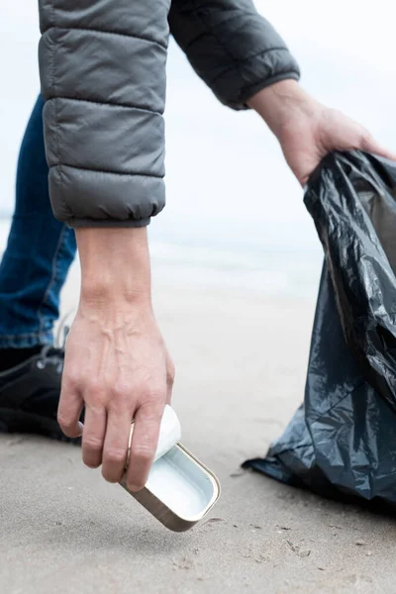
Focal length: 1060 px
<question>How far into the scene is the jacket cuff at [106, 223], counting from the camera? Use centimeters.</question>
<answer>Approx. 86.5cm.</answer>
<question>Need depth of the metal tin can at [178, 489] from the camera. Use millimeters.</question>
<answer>Approx. 925mm.</answer>
